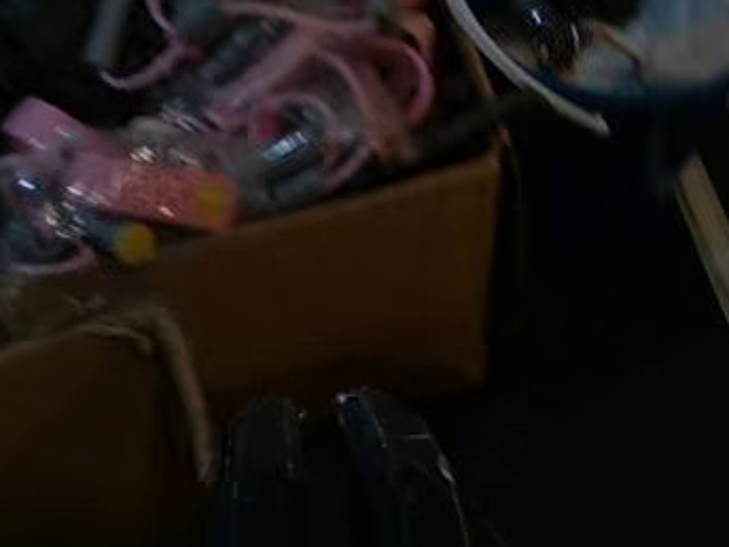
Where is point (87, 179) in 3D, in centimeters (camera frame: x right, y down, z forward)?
(-19.9, -6.8, 60.8)

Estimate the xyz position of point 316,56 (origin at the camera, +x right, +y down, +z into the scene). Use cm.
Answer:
(-4.0, -17.7, 71.5)

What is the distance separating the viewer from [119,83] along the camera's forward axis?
29.59 inches

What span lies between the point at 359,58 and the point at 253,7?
9.7 centimetres

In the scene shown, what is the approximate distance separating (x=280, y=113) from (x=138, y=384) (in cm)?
39.9

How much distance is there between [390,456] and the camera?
83mm

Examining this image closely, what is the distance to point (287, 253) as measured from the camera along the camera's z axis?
0.681 metres

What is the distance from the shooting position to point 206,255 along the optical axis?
0.657 meters

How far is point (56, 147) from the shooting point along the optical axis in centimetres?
66.3

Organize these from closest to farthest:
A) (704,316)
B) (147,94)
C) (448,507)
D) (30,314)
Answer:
(448,507)
(30,314)
(147,94)
(704,316)

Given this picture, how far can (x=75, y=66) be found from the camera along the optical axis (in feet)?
2.511

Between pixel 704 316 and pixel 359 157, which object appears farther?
pixel 704 316

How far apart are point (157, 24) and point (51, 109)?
12.6cm

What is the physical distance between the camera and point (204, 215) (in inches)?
25.35

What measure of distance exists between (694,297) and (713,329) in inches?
1.66

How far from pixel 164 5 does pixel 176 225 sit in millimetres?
244

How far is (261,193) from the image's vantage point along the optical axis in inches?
26.86

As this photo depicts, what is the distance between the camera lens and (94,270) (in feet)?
2.058

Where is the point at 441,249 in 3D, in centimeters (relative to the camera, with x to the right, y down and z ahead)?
(6.2, -1.9, 73.2)

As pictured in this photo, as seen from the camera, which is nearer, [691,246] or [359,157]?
[359,157]

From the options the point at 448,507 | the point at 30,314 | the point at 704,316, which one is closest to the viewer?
the point at 448,507

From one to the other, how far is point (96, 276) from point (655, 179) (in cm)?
56.8

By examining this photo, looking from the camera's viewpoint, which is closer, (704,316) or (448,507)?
(448,507)
